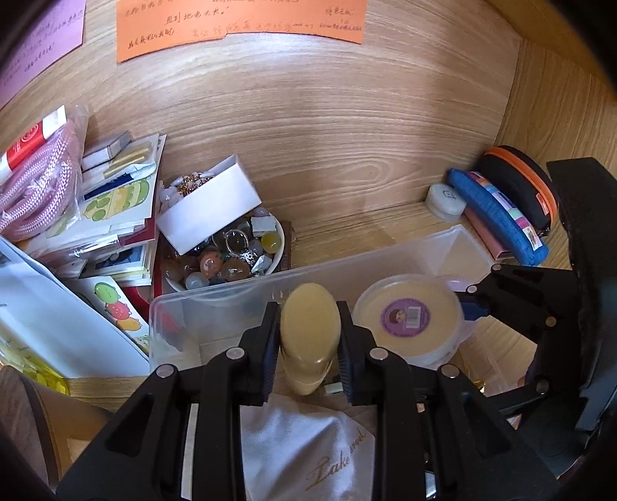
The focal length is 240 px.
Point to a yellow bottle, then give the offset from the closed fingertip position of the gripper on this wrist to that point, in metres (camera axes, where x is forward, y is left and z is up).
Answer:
(310, 335), offset (-0.043, -0.001, 0.002)

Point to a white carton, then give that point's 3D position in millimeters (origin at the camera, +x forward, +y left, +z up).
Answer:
(208, 208), at (145, 66, 27)

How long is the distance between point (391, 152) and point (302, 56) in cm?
15.9

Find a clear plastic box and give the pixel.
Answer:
(231, 293)

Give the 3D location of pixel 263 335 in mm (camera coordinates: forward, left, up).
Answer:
(90, 18, -35)

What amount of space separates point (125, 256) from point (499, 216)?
402 millimetres

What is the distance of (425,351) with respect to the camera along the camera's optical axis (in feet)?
0.346

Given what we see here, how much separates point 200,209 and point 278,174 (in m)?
0.106

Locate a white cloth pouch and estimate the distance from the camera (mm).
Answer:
[308, 443], 83 mm

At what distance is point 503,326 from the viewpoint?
19.7cm

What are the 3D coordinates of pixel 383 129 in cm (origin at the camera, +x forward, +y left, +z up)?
(23.3, -8.4, 13.4)

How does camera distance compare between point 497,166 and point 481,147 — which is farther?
point 481,147

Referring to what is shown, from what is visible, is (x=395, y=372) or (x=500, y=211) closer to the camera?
(x=395, y=372)

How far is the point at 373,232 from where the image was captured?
28.9 cm

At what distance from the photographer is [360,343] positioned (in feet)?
0.279

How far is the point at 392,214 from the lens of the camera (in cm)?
31.4

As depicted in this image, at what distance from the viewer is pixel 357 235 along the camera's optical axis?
0.283 m

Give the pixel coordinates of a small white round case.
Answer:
(445,198)

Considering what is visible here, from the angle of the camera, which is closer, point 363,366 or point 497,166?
point 363,366

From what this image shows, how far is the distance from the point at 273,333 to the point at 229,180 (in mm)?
99

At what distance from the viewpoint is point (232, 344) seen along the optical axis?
183 mm

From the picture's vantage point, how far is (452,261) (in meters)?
0.200
